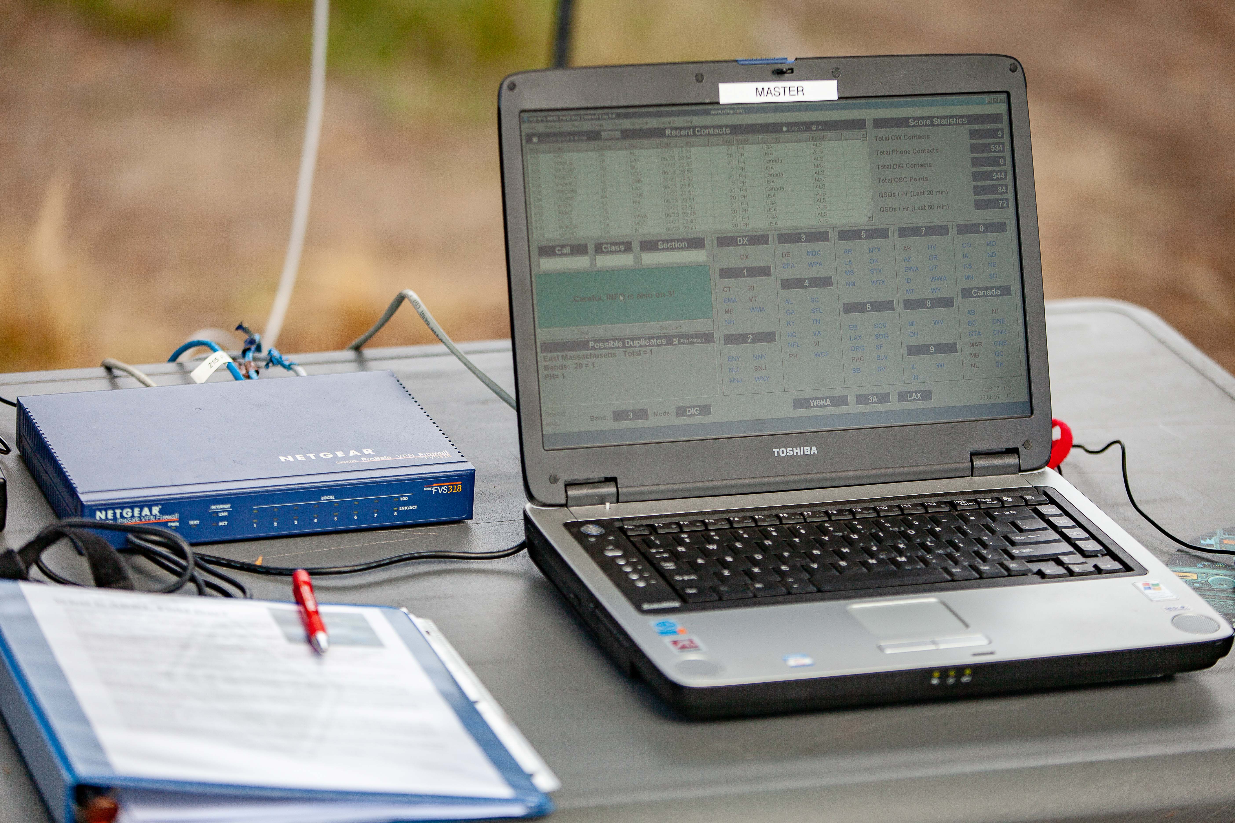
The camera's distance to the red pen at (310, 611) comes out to 970 millimetres.
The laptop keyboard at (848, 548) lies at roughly 1072 millimetres from the camera.
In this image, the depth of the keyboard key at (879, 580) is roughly 1033 millimetres.
